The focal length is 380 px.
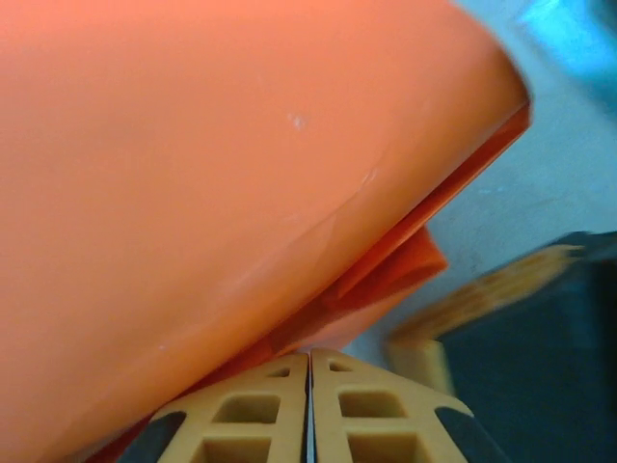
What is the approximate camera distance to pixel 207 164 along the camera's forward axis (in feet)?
0.215

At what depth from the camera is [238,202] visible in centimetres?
6.6

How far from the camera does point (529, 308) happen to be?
0.080 meters

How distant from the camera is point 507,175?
0.178m

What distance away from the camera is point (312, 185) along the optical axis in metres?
0.071

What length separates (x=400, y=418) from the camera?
66mm

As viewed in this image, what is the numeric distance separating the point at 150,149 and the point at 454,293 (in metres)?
0.116

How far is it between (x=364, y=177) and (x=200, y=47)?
39 millimetres

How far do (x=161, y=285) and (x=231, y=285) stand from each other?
0.038 feet

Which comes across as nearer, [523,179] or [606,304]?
[606,304]

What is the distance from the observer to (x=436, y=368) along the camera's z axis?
9.7cm

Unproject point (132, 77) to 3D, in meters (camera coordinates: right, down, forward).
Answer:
(-0.030, -0.026, 0.064)

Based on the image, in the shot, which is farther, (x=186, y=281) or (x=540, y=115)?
(x=540, y=115)

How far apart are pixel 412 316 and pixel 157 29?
12.3 centimetres

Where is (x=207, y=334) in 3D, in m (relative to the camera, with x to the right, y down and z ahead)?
(-0.017, 0.018, 0.065)

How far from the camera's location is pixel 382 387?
0.235 ft

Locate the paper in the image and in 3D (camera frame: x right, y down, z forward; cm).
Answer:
(212, 174), at (-1.6, -1.0, 6.6)
